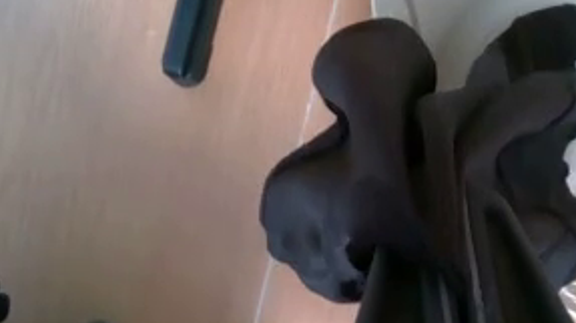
<question>Estimate how far point (283,47) lies from point (277,91) in the physical scene.</question>
<answer>Approx. 48 millimeters</answer>
<question>I need the actual distance from point (179,233) to point (39,199), not the on-screen one.</question>
<answer>Approx. 160 millimeters</answer>
<question>In this picture, how far from the camera is point (277,91)?</question>
<answer>Approx. 723 millimeters</answer>
<question>distance from camera to point (249,63)?</question>
<answer>Approx. 731 millimeters</answer>
<question>Checking: how far is point (127,299) from my camera right now?</question>
<answer>Approx. 733 millimeters</answer>
